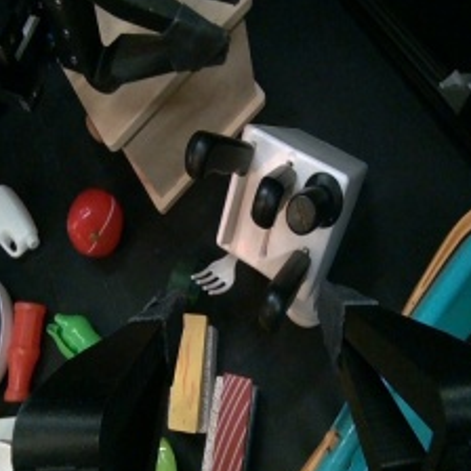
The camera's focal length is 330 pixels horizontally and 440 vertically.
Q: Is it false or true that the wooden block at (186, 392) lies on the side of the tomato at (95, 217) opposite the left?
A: true
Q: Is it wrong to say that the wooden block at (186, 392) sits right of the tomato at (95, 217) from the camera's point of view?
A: no
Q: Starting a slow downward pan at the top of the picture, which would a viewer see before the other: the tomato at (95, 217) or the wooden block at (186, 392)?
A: the tomato
